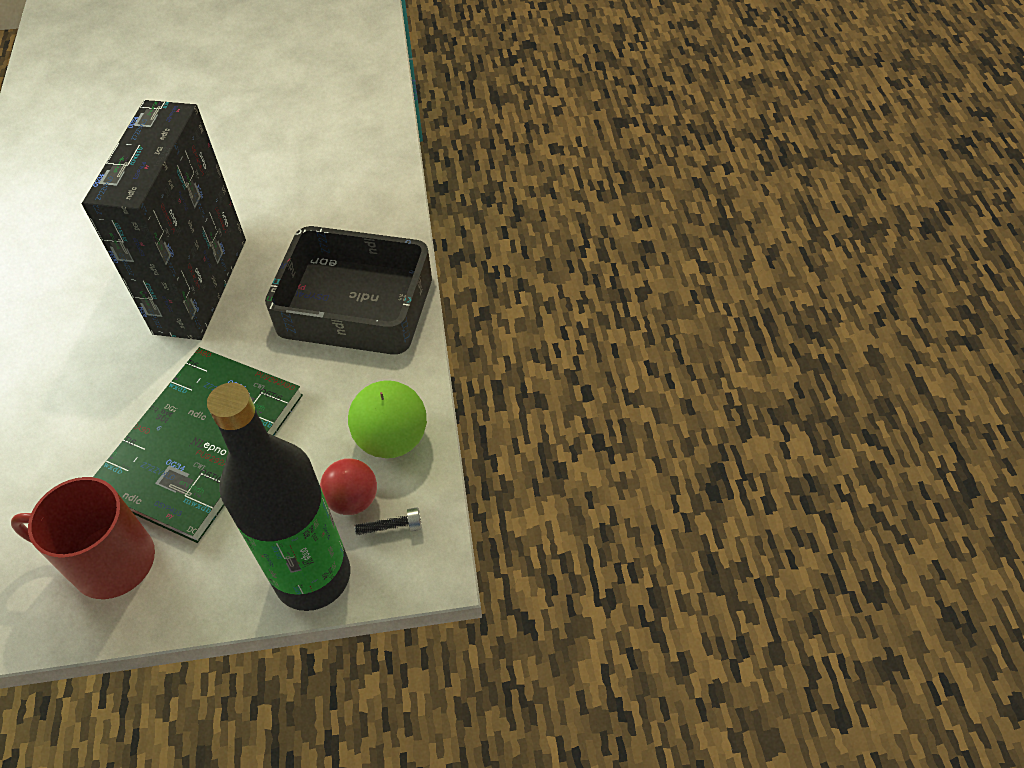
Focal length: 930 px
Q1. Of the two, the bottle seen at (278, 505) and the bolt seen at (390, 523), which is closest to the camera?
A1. The bottle.

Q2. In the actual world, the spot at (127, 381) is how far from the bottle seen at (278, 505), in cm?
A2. Around 41.7 centimeters.

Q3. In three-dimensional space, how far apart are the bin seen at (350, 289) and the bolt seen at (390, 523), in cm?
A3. Around 32.8 centimeters.

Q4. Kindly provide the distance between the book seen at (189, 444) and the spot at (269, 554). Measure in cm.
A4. Around 24.9 centimeters.

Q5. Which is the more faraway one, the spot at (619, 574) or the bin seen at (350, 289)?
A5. The spot at (619, 574).

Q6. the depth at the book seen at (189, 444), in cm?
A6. Around 97.9 centimeters.

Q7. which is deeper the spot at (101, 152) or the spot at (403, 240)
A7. The spot at (101, 152).

